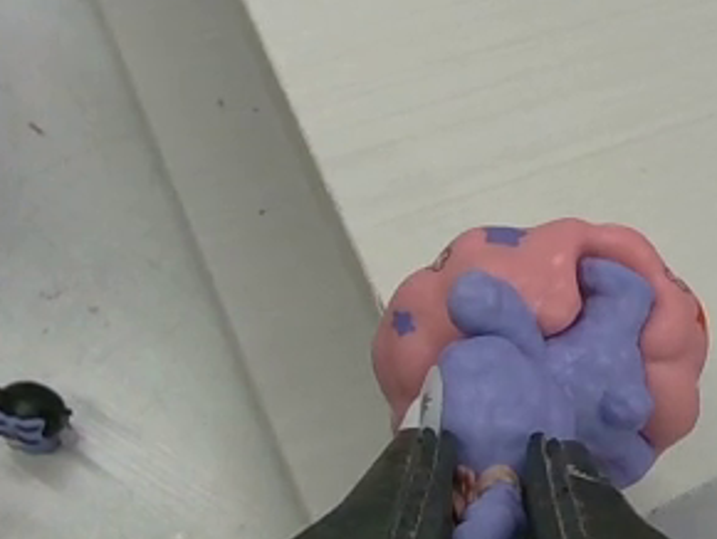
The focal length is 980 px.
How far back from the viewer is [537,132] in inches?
10.75

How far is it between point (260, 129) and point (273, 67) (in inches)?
12.45

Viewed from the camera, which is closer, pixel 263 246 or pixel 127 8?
pixel 263 246

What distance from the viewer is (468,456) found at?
135mm

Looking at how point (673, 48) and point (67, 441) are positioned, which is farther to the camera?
point (67, 441)

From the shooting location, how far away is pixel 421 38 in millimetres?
280

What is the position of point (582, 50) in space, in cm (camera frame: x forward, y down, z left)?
(28.6, -6.6, -6.7)

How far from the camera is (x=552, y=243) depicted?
6.65 inches

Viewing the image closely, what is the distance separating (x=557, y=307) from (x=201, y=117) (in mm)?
450

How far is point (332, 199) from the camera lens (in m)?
0.26

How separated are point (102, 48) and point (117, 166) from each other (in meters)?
0.09

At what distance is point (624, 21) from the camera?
0.962 feet

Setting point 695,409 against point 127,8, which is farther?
point 127,8

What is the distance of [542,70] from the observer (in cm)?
28.2

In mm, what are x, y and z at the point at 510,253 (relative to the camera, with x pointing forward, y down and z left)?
(168, -3, -27)

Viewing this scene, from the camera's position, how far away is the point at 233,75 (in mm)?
598

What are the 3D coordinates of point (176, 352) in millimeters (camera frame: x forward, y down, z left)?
(595, 49, 105)

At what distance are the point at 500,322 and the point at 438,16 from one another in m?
0.15

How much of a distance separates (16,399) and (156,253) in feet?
0.43

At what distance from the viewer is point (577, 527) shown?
9.3 cm

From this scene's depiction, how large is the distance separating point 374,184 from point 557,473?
0.16 metres

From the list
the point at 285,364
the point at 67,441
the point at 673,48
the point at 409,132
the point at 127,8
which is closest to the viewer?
the point at 409,132

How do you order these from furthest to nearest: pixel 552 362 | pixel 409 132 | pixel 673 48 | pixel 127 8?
pixel 127 8 → pixel 673 48 → pixel 409 132 → pixel 552 362
